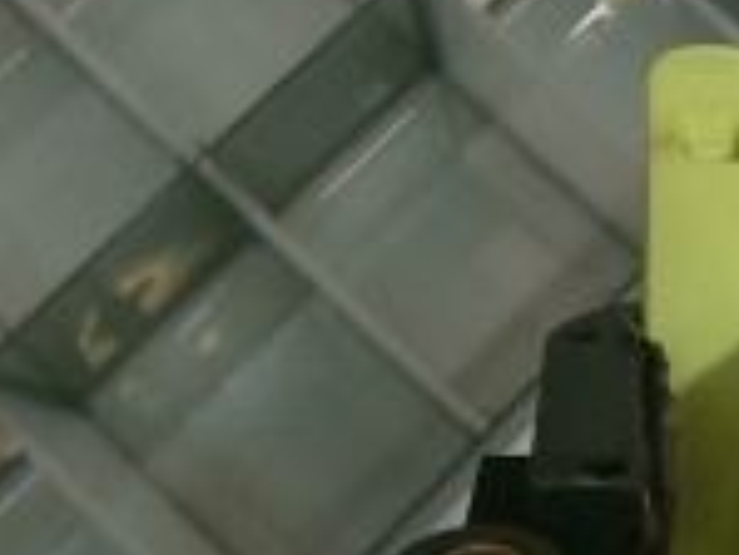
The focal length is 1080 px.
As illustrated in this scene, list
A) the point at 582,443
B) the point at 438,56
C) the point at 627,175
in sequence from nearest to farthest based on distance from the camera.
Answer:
1. the point at 582,443
2. the point at 627,175
3. the point at 438,56

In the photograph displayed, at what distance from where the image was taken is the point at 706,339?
83 millimetres

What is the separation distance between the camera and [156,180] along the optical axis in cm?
22.5

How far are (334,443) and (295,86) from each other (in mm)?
66

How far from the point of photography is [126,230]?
0.591ft

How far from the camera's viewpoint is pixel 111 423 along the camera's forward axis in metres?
0.21

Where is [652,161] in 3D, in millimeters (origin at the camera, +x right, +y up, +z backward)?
(23, 9, -85)

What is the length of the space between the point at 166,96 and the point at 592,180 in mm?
87

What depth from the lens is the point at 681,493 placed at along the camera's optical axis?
0.273ft

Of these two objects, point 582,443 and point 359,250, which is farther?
point 359,250

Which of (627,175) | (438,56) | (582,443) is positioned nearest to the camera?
(582,443)

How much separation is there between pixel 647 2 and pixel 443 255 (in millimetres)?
67

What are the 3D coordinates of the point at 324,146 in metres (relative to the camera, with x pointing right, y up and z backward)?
(-0.007, 0.024, -0.208)

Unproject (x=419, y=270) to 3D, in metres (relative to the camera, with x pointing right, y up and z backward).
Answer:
(0.010, 0.001, -0.212)

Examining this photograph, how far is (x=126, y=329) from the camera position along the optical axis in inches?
8.06

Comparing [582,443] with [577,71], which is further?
[577,71]

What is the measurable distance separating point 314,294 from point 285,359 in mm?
13

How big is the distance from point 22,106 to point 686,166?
17.5cm

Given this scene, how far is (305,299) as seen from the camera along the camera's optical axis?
0.701ft

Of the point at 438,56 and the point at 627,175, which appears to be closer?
the point at 627,175

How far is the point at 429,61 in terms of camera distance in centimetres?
21.4

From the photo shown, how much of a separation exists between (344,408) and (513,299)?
0.04m

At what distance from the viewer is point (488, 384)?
20.4cm
